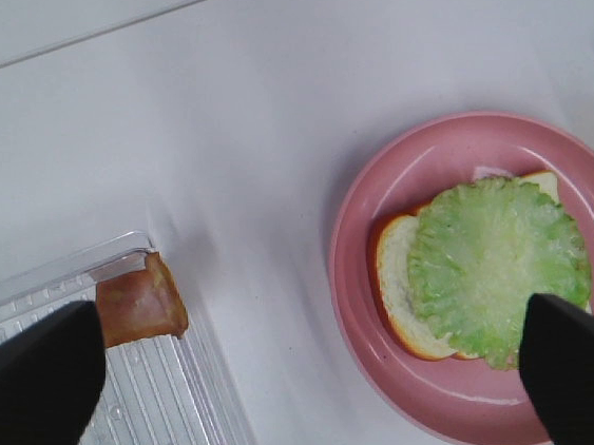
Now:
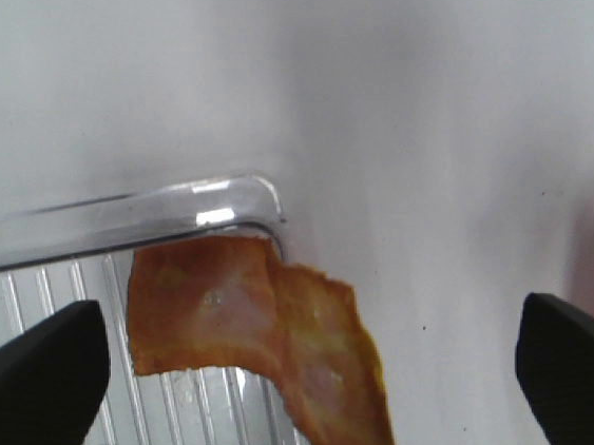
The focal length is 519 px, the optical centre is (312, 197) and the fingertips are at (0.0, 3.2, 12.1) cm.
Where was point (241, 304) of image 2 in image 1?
[154, 303]
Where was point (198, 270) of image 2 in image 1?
[129, 290]
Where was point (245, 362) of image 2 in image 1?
[160, 331]
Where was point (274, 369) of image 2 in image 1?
[175, 329]
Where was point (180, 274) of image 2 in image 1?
[120, 293]
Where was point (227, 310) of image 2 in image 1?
[147, 307]
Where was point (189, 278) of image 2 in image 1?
[125, 295]
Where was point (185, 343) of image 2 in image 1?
[128, 328]
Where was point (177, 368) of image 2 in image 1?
[126, 341]
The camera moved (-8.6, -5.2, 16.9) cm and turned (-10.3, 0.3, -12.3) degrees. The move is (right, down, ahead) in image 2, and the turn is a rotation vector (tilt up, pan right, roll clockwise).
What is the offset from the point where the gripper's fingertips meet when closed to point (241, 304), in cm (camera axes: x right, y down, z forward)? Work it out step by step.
In image 1: (154, 303)
Lens distortion: small
With the camera's turn undone = (154, 303) rotated by (10.3, -0.3, 12.3) degrees = (144, 173)
Disparity in y = 173 - 304 = -131 px
Pixels from centre = 173 - 197 = -24 px
Depth = (focal length × move down - pixels from centre × move ahead) / disparity = (519 × (-5.2) - (-24) × 16.9) / (-131) = (-2698.8 - (-405.6)) / (-131) = -2293.2 / (-131) = 17.5 cm
Right of the camera = (x - centre x) × depth / focal length = (241 - 312) × 17.5 / 519 = -2.4 cm
Down from the camera = (y - centre y) × depth / focal length = (304 - 197) × 17.5 / 519 = 3.6 cm
Offset = (right, down, depth) - fingertips = (-2.4, 3.6, 17.5) - (0.0, 3.2, 12.1) = (-2.4, 0.4, 5.4) cm
Is that point where the fingertips would close? no
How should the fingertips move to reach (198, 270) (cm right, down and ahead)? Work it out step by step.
In image 1: (129, 290)
Lens distortion: small
With the camera's turn undone = (129, 290) rotated by (10.3, -0.3, 12.3) degrees = (122, 156)
Disparity in y = 156 - 270 = -114 px
Pixels from centre = 156 - 197 = -41 px
Depth = (focal length × move down - pixels from centre × move ahead) / disparity = (519 × (-5.2) - (-41) × 16.9) / (-114) = (-2698.8 - (-692.9)) / (-114) = -2005.9 / (-114) = 17.6 cm
Right of the camera = (x - centre x) × depth / focal length = (198 - 312) × 17.6 / 519 = -3.9 cm
Down from the camera = (y - centre y) × depth / focal length = (270 - 197) × 17.6 / 519 = 2.5 cm
Offset = (right, down, depth) - fingertips = (-3.9, 2.5, 17.6) - (0.0, 3.2, 12.1) = (-3.9, -0.7, 5.5) cm
Is that point where the fingertips would close? no
